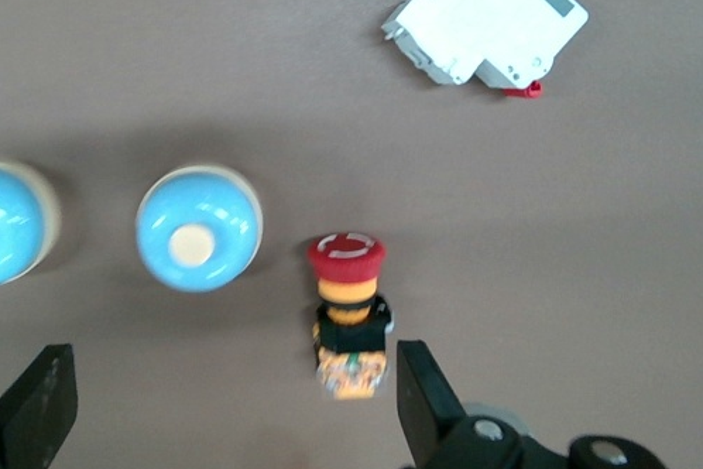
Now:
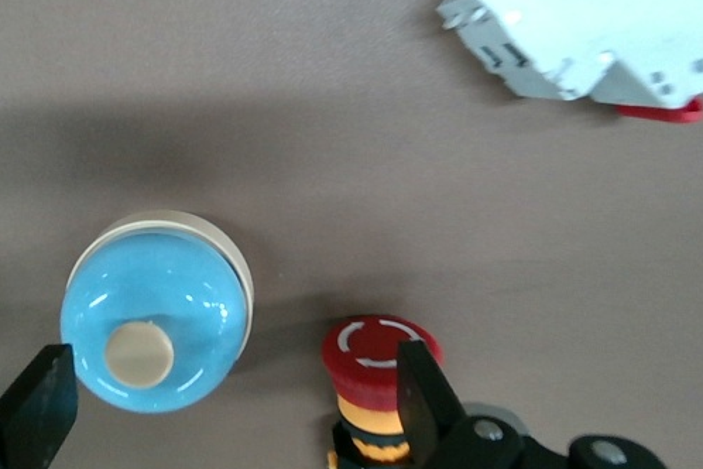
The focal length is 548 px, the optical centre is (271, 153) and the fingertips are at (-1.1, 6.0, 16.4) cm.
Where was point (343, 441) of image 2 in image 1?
[323, 313]
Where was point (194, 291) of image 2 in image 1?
[225, 209]
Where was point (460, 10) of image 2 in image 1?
[392, 28]
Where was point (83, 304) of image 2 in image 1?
[155, 216]
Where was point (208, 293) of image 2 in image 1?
[234, 211]
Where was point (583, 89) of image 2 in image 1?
[465, 77]
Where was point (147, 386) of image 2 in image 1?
[196, 265]
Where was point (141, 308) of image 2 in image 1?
[192, 218]
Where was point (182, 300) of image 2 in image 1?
[217, 215]
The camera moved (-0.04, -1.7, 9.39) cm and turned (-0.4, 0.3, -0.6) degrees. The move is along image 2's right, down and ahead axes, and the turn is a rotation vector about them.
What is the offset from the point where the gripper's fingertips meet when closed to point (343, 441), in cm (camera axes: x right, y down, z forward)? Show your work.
Same point in image 1: (323, 313)
Lens distortion: small
With the camera's turn undone = (323, 313) rotated by (0.4, -0.3, 0.6) degrees = (318, 309)
Shift in y = 309 - 441 = -132 px
Pixels from centre = 309 - 153 = 156 px
Depth = (focal length × move down - pixels from centre × move ahead) / shift = (548 × (-1.7) - 156 × 9.39) / (-132) = (-931.6 - 1464.84) / (-132) = -2396.44 / (-132) = 18.2 cm
Right of the camera = (x - centre x) × depth / focal length = (343 - 271) × 18.2 / 548 = 2.4 cm
Down from the camera = (y - centre y) × depth / focal length = (441 - 153) × 18.2 / 548 = 9.6 cm
Offset = (right, down, depth) - fingertips = (2.4, 9.6, 18.2) - (-1.1, 6.0, 16.4) = (3.5, 3.6, 1.8) cm
Between the fingers? no
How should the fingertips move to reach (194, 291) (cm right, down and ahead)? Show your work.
Same point in image 1: (225, 209)
Lens distortion: small
With the camera's turn undone = (225, 209) rotated by (0.4, -0.3, 0.6) degrees = (222, 205)
Shift in y = 205 - 291 = -86 px
Pixels from centre = 205 - 153 = 52 px
Depth = (focal length × move down - pixels from centre × move ahead) / shift = (548 × (-1.7) - 52 × 9.39) / (-86) = (-931.6 - 488.28) / (-86) = -1419.88 / (-86) = 16.5 cm
Right of the camera = (x - centre x) × depth / focal length = (194 - 271) × 16.5 / 548 = -2.3 cm
Down from the camera = (y - centre y) × depth / focal length = (291 - 153) × 16.5 / 548 = 4.2 cm
Offset = (right, down, depth) - fingertips = (-2.3, 4.2, 16.5) - (-1.1, 6.0, 16.4) = (-1.2, -1.8, 0.1) cm
Between the fingers? maybe
